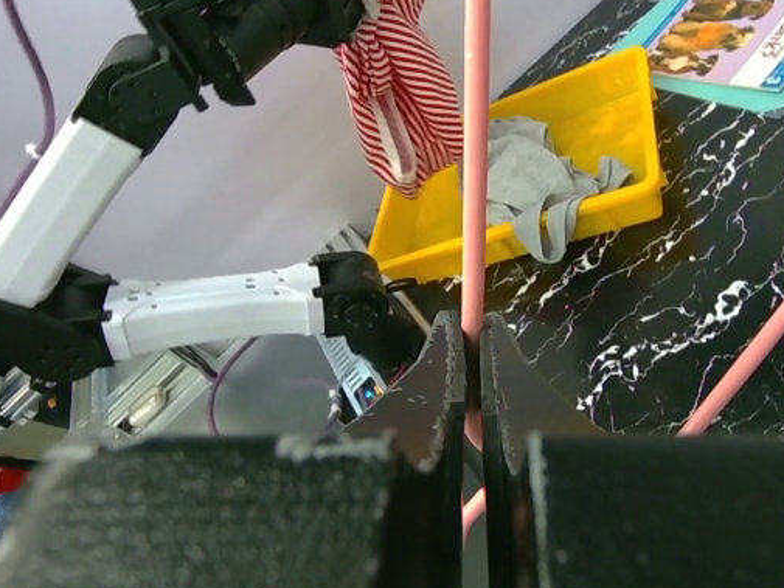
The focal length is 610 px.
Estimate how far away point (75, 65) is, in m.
0.699
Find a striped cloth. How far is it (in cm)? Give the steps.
Location: (399, 83)
Endpoints: (336, 56), (428, 40)
Size in pixels = √((428 − 336)² + (56 − 40)²) = 93 px
Actual size ≈ 9.5 cm
Depth = focal length × actual size / size in pixels = 610 × 9.5 / 93 = 62.3 cm
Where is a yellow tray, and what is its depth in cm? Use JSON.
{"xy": [595, 106], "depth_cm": 79.6}
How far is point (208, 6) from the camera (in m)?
0.435
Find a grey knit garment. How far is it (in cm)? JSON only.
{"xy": [533, 182], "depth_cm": 67.8}
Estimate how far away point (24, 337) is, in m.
0.506
